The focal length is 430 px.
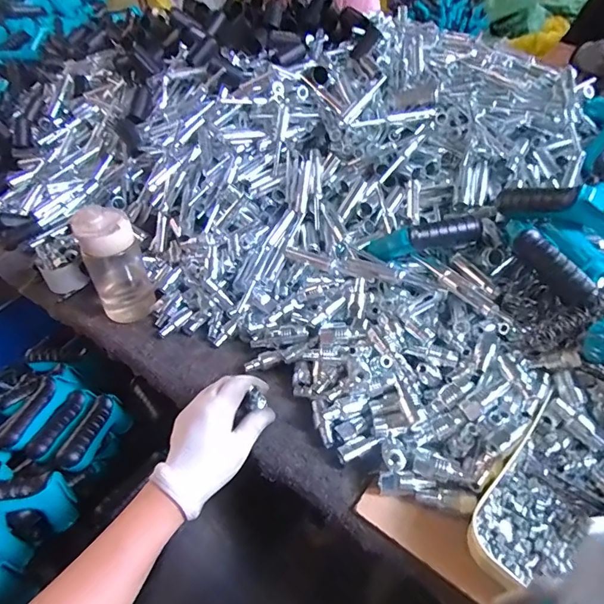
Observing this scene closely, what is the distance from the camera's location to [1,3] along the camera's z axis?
140.1cm

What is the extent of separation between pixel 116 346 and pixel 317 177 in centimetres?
38.5

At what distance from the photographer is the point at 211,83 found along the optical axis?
0.81 m

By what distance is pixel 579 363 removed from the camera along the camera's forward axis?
0.43m

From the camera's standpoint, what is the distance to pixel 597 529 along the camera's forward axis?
226mm

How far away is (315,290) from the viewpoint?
54.9 centimetres

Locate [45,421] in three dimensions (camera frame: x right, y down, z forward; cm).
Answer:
(-36.6, 17.0, 61.5)

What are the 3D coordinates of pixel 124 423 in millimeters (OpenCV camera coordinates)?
(-269, 184, 654)

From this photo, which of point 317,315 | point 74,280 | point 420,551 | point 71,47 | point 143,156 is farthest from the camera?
point 71,47

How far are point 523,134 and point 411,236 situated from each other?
1.024ft

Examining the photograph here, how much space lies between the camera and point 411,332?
486 millimetres

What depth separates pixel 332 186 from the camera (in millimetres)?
669

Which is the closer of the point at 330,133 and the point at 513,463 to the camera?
the point at 513,463

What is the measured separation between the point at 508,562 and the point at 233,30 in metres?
0.95

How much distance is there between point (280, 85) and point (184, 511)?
0.67 meters

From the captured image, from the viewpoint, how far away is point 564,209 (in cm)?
47.6

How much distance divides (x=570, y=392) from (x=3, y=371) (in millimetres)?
1140

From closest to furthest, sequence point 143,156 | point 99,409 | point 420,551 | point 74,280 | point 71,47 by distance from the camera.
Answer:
1. point 420,551
2. point 99,409
3. point 74,280
4. point 143,156
5. point 71,47

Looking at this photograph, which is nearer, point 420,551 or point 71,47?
point 420,551

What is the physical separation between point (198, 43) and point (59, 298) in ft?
1.82

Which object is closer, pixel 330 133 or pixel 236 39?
pixel 330 133

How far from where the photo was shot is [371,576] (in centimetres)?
85.6

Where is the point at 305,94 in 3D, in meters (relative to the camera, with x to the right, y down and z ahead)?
(0.006, -0.340, 0.707)
